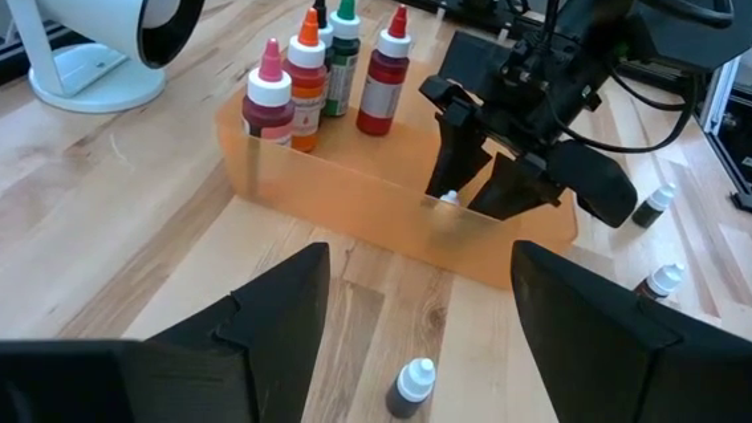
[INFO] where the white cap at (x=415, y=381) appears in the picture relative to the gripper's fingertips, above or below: below
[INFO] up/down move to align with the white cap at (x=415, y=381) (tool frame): 106 mm down
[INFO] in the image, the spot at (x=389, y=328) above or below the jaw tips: below
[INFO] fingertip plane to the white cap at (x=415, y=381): 70 mm
